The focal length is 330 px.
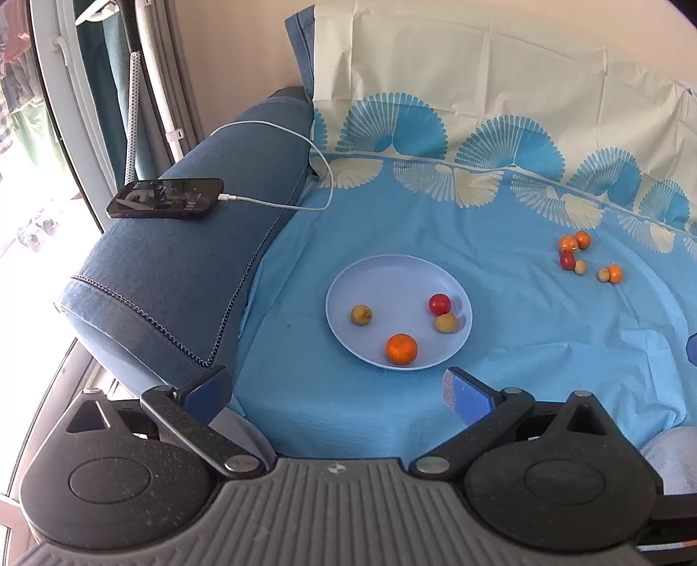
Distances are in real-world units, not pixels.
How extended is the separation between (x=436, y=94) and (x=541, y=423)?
0.731 m

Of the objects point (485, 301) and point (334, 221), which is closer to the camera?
point (485, 301)

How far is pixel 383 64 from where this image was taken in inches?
22.96

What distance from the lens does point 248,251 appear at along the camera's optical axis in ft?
1.498

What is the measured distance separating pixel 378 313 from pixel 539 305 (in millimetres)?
258

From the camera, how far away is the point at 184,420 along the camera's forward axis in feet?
0.239

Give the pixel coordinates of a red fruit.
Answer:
(439, 303)

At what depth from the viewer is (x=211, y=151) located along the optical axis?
0.473 metres

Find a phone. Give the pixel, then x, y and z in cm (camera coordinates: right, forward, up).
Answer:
(166, 204), at (-21.7, 35.4, 10.9)

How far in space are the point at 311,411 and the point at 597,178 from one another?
803mm

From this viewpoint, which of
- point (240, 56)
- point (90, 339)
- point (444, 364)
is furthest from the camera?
point (240, 56)

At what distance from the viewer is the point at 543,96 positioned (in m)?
0.537

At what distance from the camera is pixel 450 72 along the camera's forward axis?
0.566 meters

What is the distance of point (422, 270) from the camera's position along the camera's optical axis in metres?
0.475

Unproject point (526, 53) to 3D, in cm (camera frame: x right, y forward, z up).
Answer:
(42.0, 48.7, 53.4)

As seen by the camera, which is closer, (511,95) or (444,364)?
(444,364)

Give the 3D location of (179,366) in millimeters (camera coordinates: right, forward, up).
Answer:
(-168, 304, -79)

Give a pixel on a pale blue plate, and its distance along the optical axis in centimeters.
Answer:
(375, 279), 47.4 centimeters

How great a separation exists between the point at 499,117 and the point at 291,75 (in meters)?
0.595

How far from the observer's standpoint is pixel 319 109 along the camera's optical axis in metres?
0.655

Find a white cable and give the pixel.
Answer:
[332, 182]
